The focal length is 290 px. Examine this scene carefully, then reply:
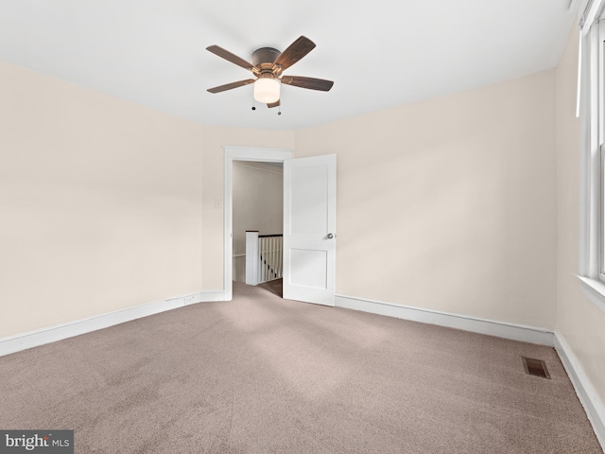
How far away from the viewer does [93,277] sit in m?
3.10

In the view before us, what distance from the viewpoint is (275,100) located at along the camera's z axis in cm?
249

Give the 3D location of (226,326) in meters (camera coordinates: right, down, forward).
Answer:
(-0.82, 1.08, 3.18)

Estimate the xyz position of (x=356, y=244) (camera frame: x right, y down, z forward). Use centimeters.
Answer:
(70, 23, 381)

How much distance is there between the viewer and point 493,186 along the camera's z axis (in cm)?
291

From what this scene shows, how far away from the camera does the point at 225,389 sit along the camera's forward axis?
6.37ft

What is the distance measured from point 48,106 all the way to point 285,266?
3171 millimetres

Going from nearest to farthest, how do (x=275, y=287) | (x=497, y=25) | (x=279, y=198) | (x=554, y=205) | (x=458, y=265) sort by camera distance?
(x=497, y=25) → (x=554, y=205) → (x=458, y=265) → (x=275, y=287) → (x=279, y=198)

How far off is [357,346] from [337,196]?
6.54ft

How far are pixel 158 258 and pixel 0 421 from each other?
87.2 inches

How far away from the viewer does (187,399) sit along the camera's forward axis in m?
1.82

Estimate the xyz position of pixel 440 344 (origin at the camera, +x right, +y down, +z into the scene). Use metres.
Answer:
(1.26, 1.08, 2.70)

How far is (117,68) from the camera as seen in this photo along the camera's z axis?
2.65 meters

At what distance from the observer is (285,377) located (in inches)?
82.7

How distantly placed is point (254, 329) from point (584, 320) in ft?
8.63

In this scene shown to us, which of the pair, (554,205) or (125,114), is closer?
(554,205)

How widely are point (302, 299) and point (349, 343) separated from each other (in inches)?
60.8

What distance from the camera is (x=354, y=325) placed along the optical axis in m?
3.22

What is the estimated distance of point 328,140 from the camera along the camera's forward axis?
161 inches

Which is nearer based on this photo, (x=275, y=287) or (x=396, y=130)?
(x=396, y=130)

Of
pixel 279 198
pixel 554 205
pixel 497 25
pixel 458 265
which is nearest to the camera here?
pixel 497 25

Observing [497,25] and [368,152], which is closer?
[497,25]

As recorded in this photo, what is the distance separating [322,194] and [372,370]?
2.40m
